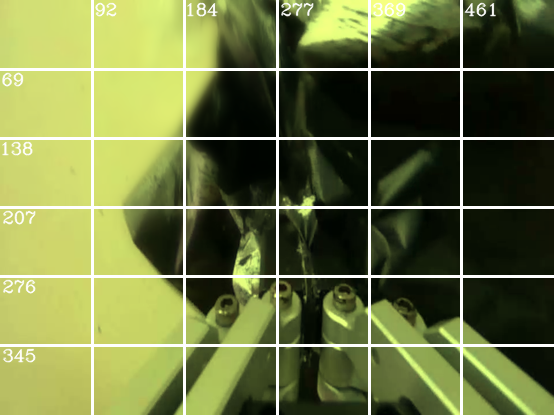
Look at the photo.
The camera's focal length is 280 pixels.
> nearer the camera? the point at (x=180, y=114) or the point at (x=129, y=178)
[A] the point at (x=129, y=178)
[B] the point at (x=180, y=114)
[B] the point at (x=180, y=114)
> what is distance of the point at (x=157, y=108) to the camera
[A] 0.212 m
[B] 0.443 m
[A] 0.212 m
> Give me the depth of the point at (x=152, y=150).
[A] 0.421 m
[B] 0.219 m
[B] 0.219 m
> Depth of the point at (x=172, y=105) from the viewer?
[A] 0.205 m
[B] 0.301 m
[A] 0.205 m
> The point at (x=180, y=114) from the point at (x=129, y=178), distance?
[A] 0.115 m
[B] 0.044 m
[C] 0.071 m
[C] 0.071 m
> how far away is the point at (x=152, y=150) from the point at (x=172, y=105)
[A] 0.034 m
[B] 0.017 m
[A] 0.034 m
